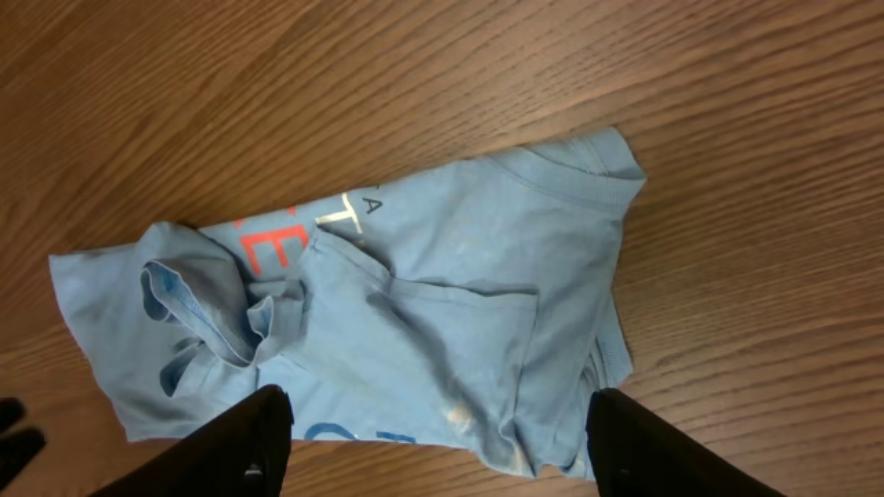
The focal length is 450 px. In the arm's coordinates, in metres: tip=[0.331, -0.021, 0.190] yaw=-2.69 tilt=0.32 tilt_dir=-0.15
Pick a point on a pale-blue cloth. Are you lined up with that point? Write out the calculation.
Pale-blue cloth: at (404, 298)
Spot straight below the gripper: (520, 232)
Offset right in the picture ≈ -0.075 m
Offset up in the picture ≈ -0.051 m
Picture right, in the arm's axes = (cos(yaw), sin(yaw)) = (cos(-2.69), sin(-2.69)) = (-0.900, -0.436)
Picture up, in the arm's axes = (-sin(yaw), cos(yaw)) = (0.436, -0.900)
Move = offset right × picture right + offset up × picture up = -0.075 × (-0.900, -0.436) + (-0.051) × (0.436, -0.900) = (0.045, 0.079) m
Target = tip + move = (0.331, -0.021) + (0.045, 0.079) = (0.376, 0.058) m
Distance to move = √(0.045² + 0.079²) = 0.091 m
Lined up (within 0.02 m)? 0.091 ≥ 0.02, so no
